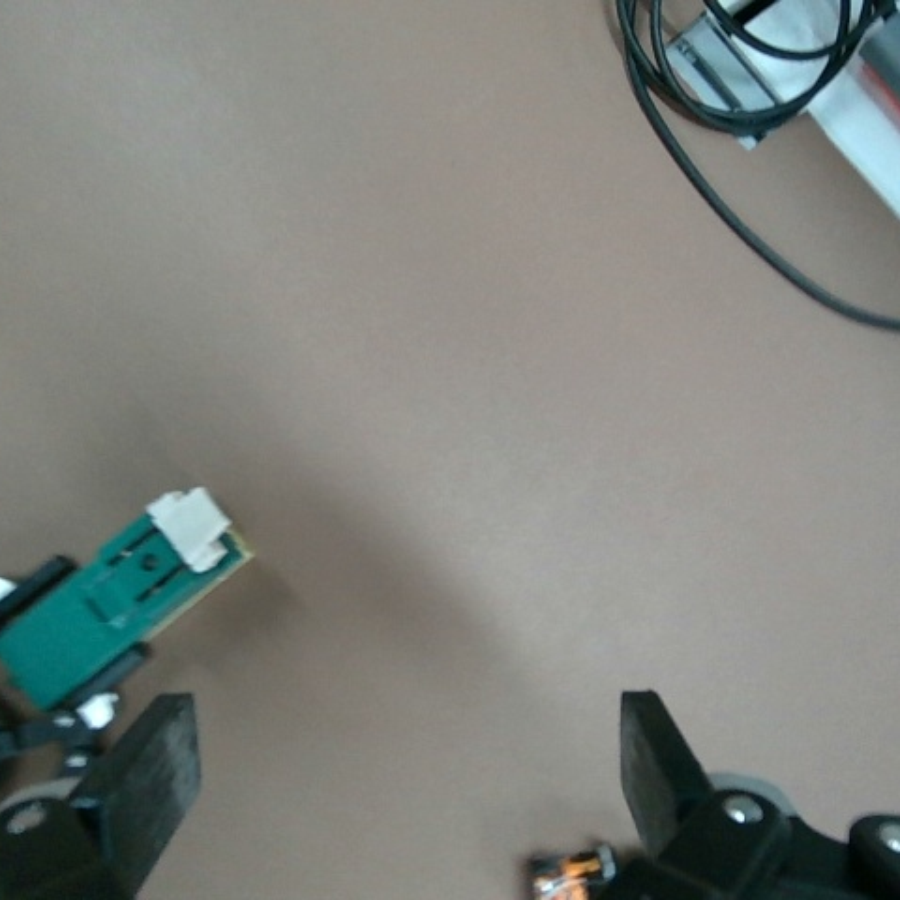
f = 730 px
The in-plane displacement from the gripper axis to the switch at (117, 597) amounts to 15.0cm left and 3.0cm down.
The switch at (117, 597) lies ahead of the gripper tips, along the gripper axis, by 18.1cm.
